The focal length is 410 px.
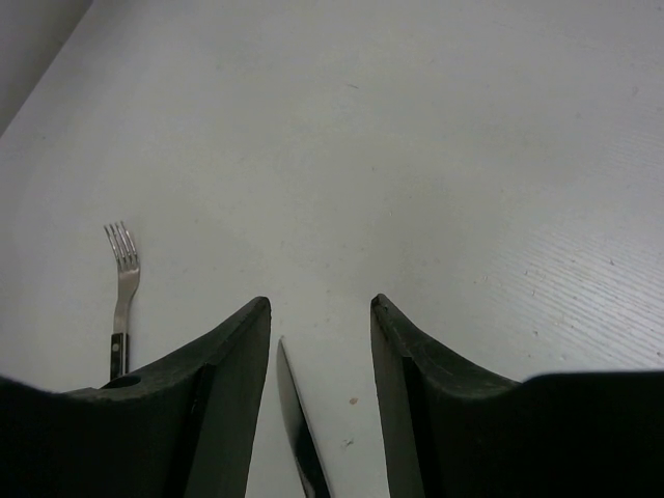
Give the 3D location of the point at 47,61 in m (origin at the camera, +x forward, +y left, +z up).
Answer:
(0.514, 0.364, 0.241)

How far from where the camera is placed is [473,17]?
328mm

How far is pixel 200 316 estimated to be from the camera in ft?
1.09

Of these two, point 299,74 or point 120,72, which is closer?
point 299,74

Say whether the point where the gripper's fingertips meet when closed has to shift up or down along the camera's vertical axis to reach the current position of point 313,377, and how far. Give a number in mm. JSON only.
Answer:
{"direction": "down", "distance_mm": 69}

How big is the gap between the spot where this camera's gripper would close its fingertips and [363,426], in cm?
15.7

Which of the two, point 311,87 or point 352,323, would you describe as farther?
point 311,87

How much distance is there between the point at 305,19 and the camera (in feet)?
1.26

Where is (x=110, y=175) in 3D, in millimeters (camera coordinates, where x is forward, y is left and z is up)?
(410, 225, 77)

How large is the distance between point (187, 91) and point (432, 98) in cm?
24.4

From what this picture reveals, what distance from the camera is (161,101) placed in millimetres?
417

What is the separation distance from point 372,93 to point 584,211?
7.20 inches

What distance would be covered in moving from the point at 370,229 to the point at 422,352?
0.22m

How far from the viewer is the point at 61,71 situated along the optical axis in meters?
0.49

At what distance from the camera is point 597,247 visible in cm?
25.4

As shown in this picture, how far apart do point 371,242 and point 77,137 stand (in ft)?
1.18

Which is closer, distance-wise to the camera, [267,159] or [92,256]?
[267,159]

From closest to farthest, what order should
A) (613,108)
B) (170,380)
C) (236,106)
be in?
(170,380)
(613,108)
(236,106)

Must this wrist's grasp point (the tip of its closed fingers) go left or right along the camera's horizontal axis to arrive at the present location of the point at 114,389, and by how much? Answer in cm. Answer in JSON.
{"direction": "left", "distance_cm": 3.2}

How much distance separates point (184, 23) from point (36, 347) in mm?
362

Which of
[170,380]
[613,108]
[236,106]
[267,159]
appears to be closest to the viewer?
[170,380]

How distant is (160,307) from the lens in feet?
1.14

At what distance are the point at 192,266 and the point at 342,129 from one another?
171 mm

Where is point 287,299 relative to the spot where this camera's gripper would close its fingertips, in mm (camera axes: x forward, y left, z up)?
(163, 30, -17)

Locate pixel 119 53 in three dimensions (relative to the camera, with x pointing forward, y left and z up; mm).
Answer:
(461, 244, 226)

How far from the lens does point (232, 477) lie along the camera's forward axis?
92 mm

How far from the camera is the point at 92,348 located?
14.11 inches
